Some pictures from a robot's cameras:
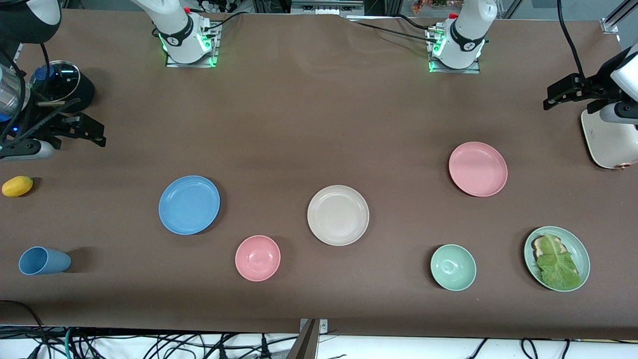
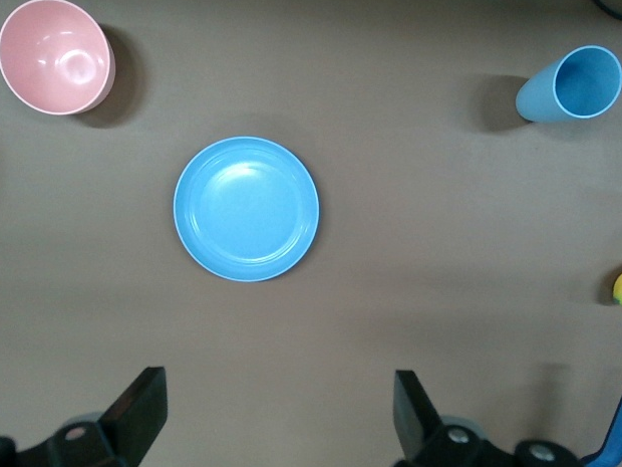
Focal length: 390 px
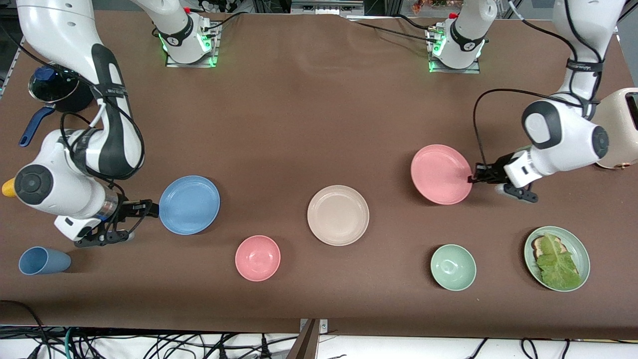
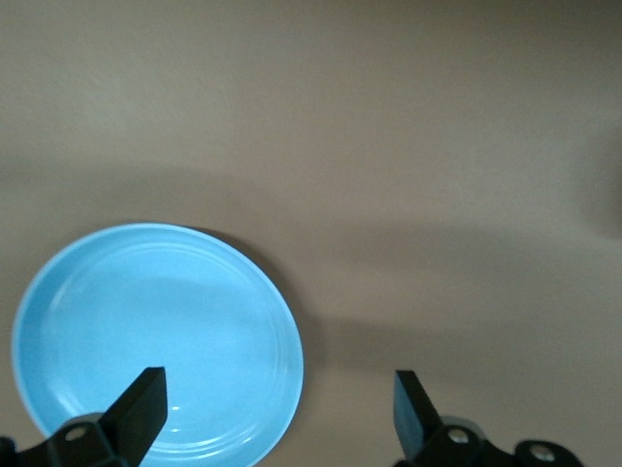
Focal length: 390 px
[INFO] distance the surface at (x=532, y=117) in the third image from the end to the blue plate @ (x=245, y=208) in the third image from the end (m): 0.407
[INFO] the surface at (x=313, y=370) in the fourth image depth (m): 0.290
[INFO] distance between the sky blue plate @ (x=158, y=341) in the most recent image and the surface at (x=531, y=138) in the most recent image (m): 0.299
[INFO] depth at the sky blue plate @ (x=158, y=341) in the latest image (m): 0.279
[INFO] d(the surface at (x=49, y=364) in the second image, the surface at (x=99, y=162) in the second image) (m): 0.315
